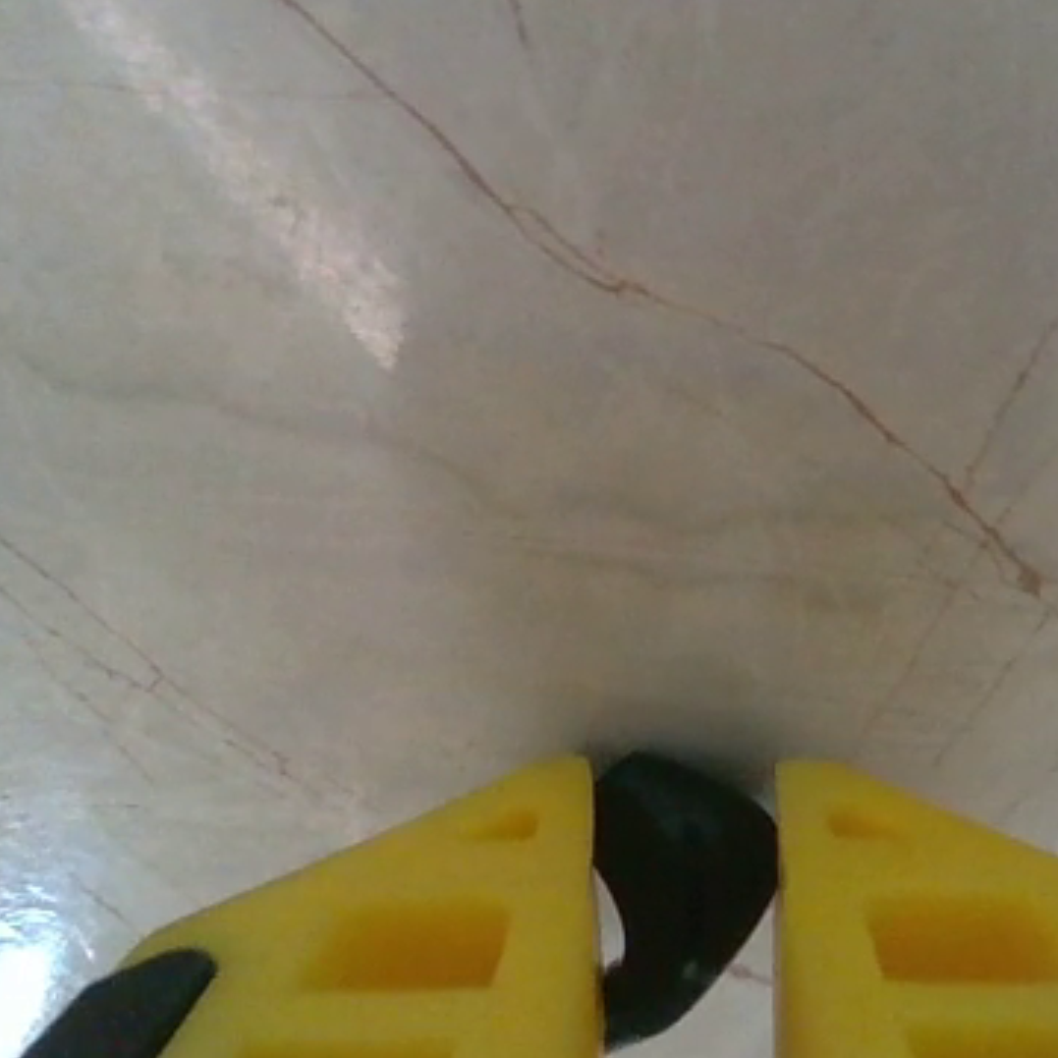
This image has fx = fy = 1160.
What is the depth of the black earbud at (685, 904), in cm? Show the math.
True size ~ 2.0 cm
Opposite edges: (685, 761), (685, 1012)
Size in the image = 1012 - 761 = 251 px
Distance = focal length * true size / size in the image = 1160 * 2.0 / 251 = 9.2 cm
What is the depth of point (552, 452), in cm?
7.7
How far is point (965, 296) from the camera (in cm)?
6.9
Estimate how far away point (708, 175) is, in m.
0.066
